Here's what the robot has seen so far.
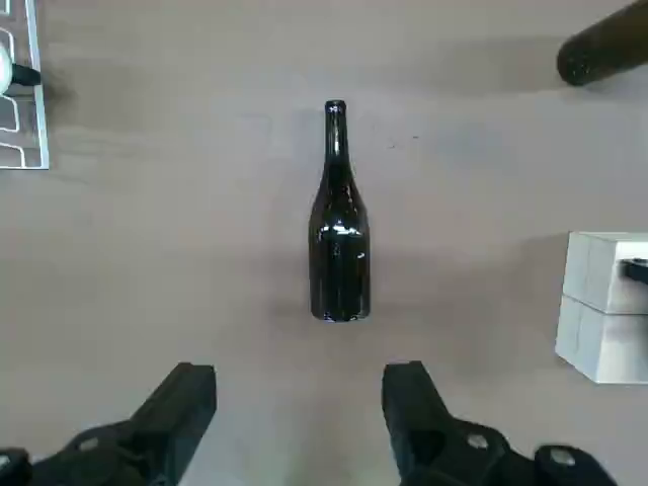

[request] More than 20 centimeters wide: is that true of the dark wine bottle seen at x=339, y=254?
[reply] no
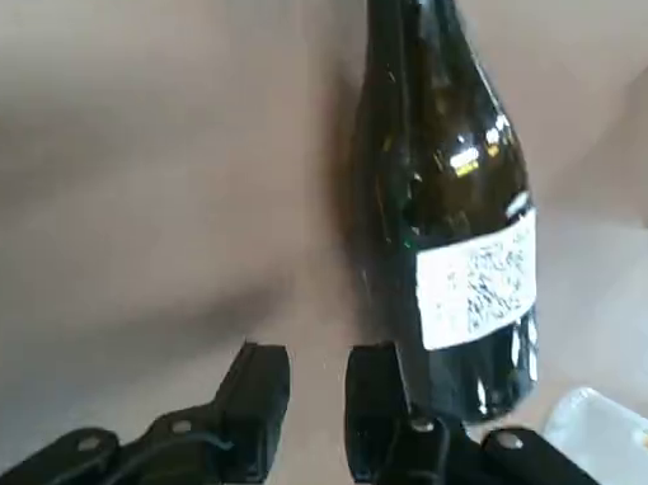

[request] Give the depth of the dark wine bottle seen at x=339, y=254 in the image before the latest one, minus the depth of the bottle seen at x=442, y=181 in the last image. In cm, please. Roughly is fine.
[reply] 31 centimeters
